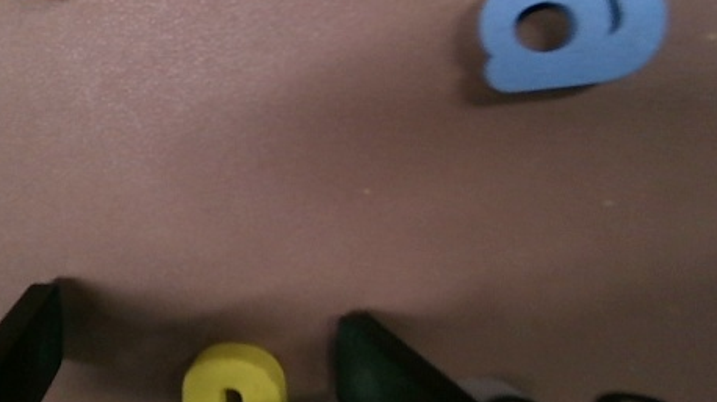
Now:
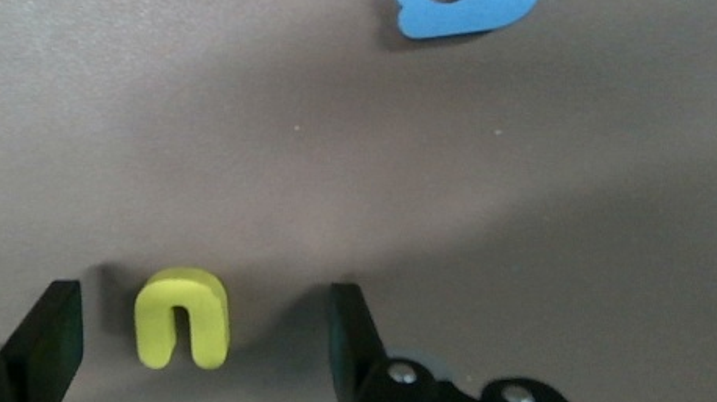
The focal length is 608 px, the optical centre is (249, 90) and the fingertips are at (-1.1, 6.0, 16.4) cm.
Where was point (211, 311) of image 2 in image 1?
[267, 398]
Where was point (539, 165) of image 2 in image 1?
[661, 243]
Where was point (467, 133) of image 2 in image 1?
[570, 204]
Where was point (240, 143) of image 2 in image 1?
[302, 206]
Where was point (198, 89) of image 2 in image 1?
[256, 145]
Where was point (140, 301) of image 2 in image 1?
[188, 380]
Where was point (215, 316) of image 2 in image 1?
out of view
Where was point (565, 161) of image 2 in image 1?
[696, 240]
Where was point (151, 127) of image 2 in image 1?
[204, 185]
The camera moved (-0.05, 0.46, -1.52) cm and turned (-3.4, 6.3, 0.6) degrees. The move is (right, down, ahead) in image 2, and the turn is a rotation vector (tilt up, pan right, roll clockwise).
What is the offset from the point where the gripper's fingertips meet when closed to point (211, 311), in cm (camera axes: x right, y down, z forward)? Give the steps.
In image 1: (267, 398)
Lens distortion: small
Corrected for the turn = (267, 398) rotated by (3.4, -6.3, -0.6) degrees = (203, 355)
Shift in y = 355 − 311 = 44 px
Pixels from centre = 355 − 90 = 265 px
Depth = (focal length × move down − pixels from centre × move ahead) / shift = (608 × 0.46 − 265 × (-1.52)) / 44 = (279.68 − (-402.8)) / 44 = 682.48 / 44 = 15.5 cm
Right of the camera = (x − centre x) × depth / focal length = (211 − 249) × 15.5 / 608 = -1.0 cm
Down from the camera = (y − centre y) × depth / focal length = (311 − 90) × 15.5 / 608 = 5.6 cm
From the fingertips = (right, down, depth) − fingertips = (-1.0, 5.6, 15.5) − (-1.1, 6.0, 16.4) = (0.1, -0.4, -0.9) cm
Would closing now pinch that exact spot? yes
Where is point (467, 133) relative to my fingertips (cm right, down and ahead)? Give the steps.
In image 1: (570, 204)
Lens distortion: small
Corrected for the turn = (570, 204) rotated by (3.4, -6.3, -0.6) degrees = (487, 160)
Shift in y = 160 − 133 = 27 px
Pixels from centre = 160 − 90 = 70 px
Depth = (focal length × move down − pixels from centre × move ahead) / shift = (608 × 0.46 − 70 × (-1.52)) / 27 = (279.68 − (-106.4)) / 27 = 386.08 / 27 = 14.3 cm
Right of the camera = (x − centre x) × depth / focal length = (467 − 249) × 14.3 / 608 = 5.1 cm
Down from the camera = (y − centre y) × depth / focal length = (133 − 90) × 14.3 / 608 = 1.0 cm
From the fingertips = (right, down, depth) − fingertips = (5.1, 1.0, 14.3) − (-1.1, 6.0, 16.4) = (6.2, -5.0, -2.1) cm
Would closing now pinch that exact spot? no
